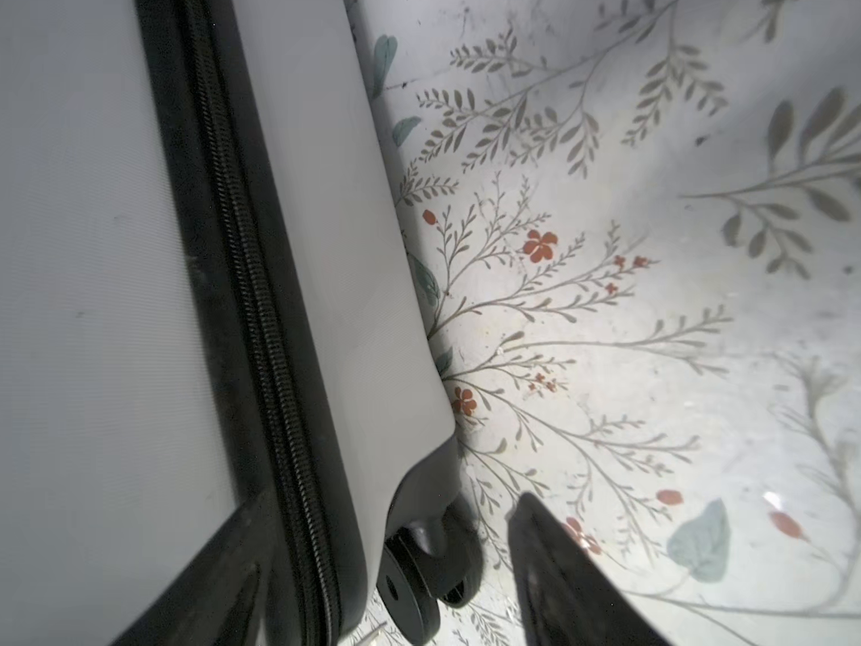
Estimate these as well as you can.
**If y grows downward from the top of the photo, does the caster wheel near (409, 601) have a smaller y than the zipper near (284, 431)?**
no

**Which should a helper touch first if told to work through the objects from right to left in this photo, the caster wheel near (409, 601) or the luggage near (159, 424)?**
the caster wheel

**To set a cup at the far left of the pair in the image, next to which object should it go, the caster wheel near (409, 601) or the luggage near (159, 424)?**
the luggage

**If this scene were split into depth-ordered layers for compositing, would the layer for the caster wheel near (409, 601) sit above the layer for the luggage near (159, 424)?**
no

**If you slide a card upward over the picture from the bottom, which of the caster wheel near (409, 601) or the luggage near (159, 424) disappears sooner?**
the caster wheel

